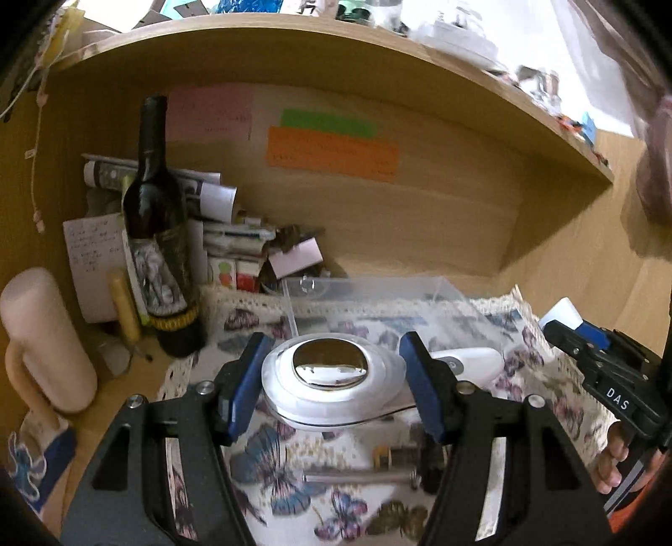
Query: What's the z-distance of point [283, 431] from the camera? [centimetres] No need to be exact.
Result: 21 centimetres.
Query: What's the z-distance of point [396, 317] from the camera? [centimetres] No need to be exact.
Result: 40 centimetres.
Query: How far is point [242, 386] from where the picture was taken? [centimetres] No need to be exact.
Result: 8 centimetres.
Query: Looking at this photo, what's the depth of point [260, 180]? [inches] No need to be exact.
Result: 14 inches.
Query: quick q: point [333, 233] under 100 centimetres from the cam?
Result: Yes.
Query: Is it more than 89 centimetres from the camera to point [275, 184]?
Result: No.
